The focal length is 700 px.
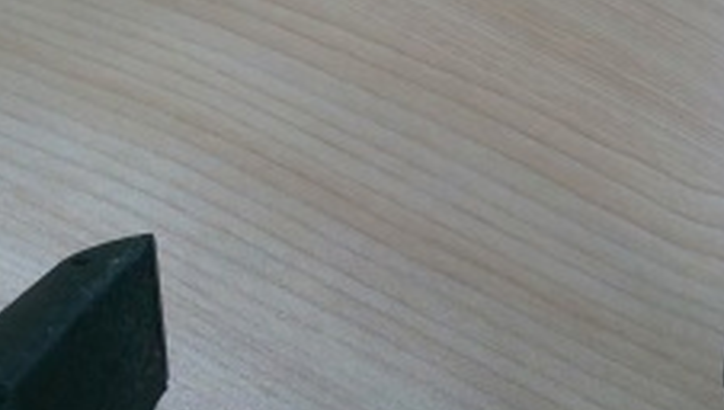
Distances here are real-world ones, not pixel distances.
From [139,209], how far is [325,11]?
7.4 centimetres

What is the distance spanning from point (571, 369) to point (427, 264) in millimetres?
35

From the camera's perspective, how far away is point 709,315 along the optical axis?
14.5cm

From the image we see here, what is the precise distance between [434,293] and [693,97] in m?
0.097

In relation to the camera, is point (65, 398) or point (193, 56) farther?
point (193, 56)

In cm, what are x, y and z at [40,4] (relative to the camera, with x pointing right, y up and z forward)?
(-7.7, 4.8, 17.1)

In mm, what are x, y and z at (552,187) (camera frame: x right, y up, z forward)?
(44, 4, 160)

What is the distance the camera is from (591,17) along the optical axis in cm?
19.6

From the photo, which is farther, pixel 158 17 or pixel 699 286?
pixel 158 17

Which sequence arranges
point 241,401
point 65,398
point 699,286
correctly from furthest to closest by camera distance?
point 699,286, point 241,401, point 65,398

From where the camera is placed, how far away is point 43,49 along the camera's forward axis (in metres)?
0.163

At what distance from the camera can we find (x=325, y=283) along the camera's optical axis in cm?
13.9

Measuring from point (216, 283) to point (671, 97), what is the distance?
0.416ft

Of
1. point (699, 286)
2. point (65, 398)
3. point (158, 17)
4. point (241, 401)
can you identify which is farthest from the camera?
point (158, 17)

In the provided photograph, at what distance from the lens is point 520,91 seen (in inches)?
6.93

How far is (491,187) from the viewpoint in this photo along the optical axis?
6.20 inches

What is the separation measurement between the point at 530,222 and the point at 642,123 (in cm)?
4.7

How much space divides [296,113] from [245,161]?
0.018 m

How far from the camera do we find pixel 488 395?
5.11 inches

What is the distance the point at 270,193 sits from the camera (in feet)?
0.490

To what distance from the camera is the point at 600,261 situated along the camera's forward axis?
0.492 feet

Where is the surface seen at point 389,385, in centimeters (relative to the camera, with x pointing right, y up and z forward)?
(0.5, -3.4, 12.9)

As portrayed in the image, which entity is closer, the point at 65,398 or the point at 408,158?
the point at 65,398
